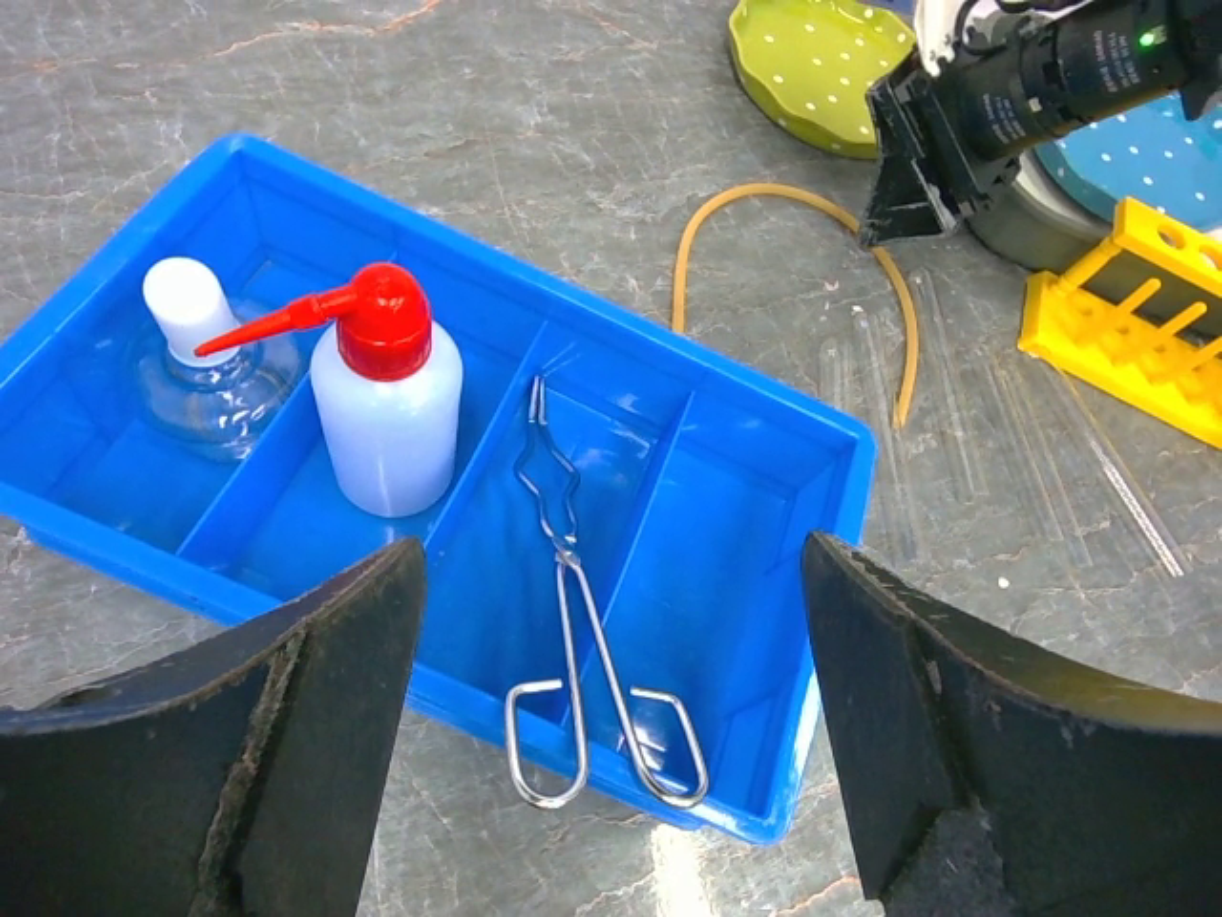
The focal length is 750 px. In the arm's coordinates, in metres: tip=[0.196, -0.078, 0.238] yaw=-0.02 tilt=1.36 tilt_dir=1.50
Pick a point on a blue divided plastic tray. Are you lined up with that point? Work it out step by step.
Blue divided plastic tray: pixel (711, 467)
Spot straight below the gripper: (523, 688)
Offset right in the picture ≈ 0.109 m
Offset up in the picture ≈ 0.142 m
Picture right, in the arm's axes = (cos(yaw), sin(yaw)) = (cos(-0.02), sin(-0.02)) = (1.000, -0.020)
Picture up, in the arm's axes = (-sin(yaw), cos(yaw)) = (0.020, 1.000)
Move = offset right × picture right + offset up × picture up = 0.109 × (1.000, -0.020) + 0.142 × (0.020, 1.000) = (0.112, 0.140) m
Goal = tip + move = (0.196, -0.078) + (0.112, 0.140) = (0.308, 0.062) m
Distance to move = √(0.112² + 0.140²) = 0.179 m
Lined up (within 0.02 m)? 0.179 ≥ 0.02, so no
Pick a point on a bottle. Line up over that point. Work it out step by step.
Bottle: pixel (214, 402)
Spot straight below the gripper: (523, 688)
Offset right in the picture ≈ -0.138 m
Offset up in the picture ≈ 0.119 m
Picture right, in the arm's axes = (cos(yaw), sin(yaw)) = (cos(-0.02), sin(-0.02)) = (1.000, -0.020)
Picture up, in the arm's axes = (-sin(yaw), cos(yaw)) = (0.020, 1.000)
Move = offset right × picture right + offset up × picture up = -0.138 × (1.000, -0.020) + 0.119 × (0.020, 1.000) = (-0.136, 0.122) m
Goal = tip + move = (0.196, -0.078) + (-0.136, 0.122) = (0.060, 0.044) m
Distance to move = √((-0.136)² + 0.122²) = 0.183 m
Lined up before the move (within 0.02 m)? 0.183 ≥ 0.02, so no
